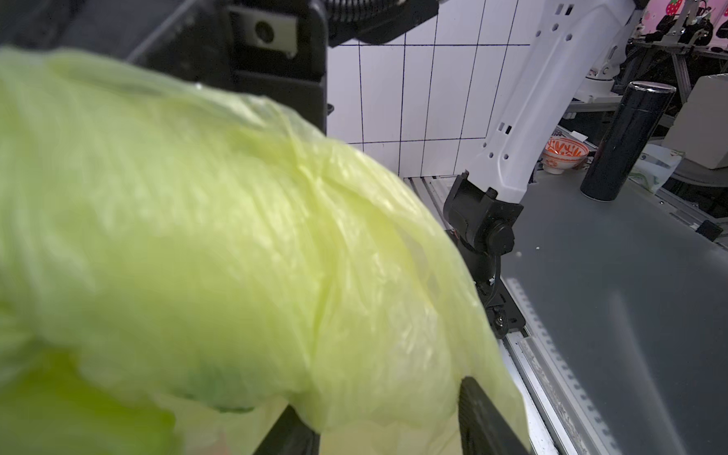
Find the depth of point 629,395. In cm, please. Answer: Maybe 27.9 centimetres.
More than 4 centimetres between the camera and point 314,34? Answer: yes
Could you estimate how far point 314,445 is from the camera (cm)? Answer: Depth: 7.8 centimetres.
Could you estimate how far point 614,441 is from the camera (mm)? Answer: Looks like 250 millimetres.
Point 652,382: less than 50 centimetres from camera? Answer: yes
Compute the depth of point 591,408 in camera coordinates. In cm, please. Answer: Around 27.3 centimetres.
